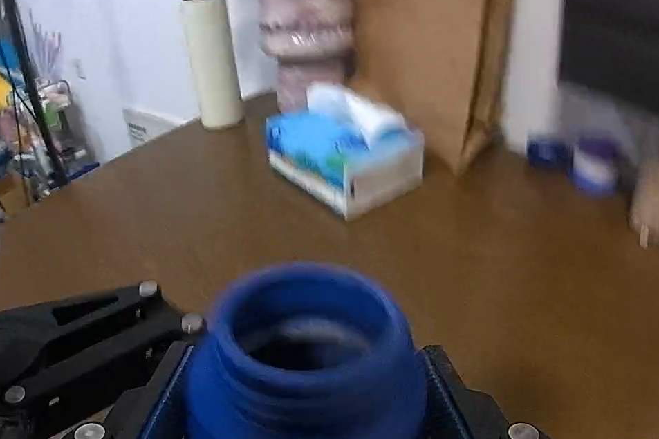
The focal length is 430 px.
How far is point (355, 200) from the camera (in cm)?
37.0
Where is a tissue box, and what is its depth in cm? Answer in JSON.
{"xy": [355, 183], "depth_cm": 35.9}
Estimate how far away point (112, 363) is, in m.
0.118
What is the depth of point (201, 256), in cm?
34.9
